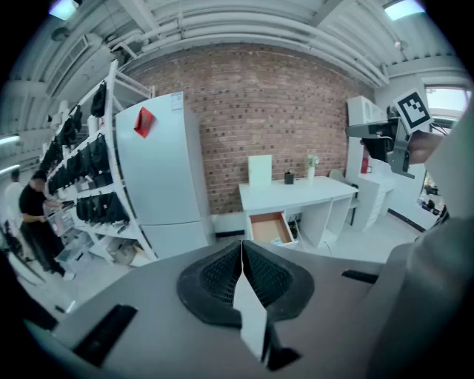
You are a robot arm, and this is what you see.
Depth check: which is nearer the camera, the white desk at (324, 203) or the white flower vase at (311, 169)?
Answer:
The white desk
